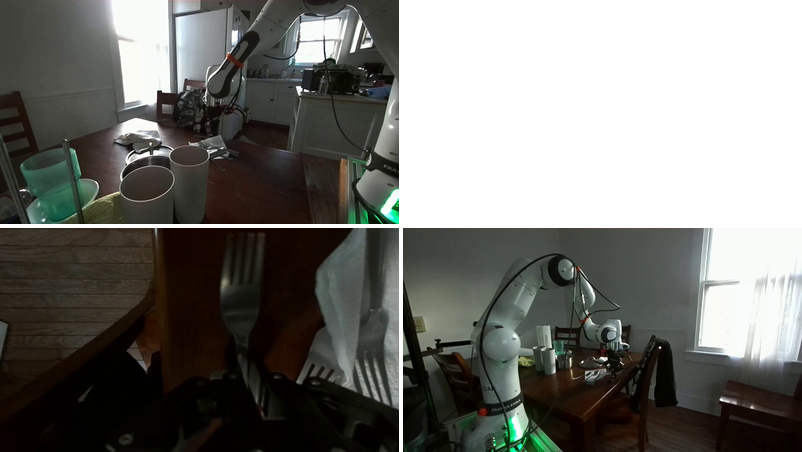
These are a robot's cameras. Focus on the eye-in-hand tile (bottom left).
Quick one: depth of the silver fork at <241, 302>? Measure in centimeters. Format: JSON Answer: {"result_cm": 15.2}
How far does the white serviette at <339, 284> lie from the point of view of this shot? Measure in centimeters. Format: JSON Answer: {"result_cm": 13.4}
Which lies at a shorter distance from the camera: pixel <318, 414> or pixel <298, 363>? Format: JSON Answer: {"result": "pixel <318, 414>"}
What's the range from the camera to pixel <41, 342>? Measure in centimeters. Format: JSON Answer: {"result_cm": 100.7}
Estimate how far the white serviette at <339, 284> lies from the silver fork at <241, 302> in the physical scene. Measure in centimeters. Format: JSON Answer: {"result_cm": 5.8}
how far between pixel <354, 243> and pixel <298, 363>
Measure in centimeters. Format: JSON Answer: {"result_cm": 8.4}
How far from the camera would you say pixel <112, 288> is? Measure in centimeters. Format: JSON Answer: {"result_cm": 93.2}
Between pixel <309, 344> and pixel <354, 243>, which is further from where the shot was taken? Format: JSON Answer: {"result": "pixel <309, 344>"}
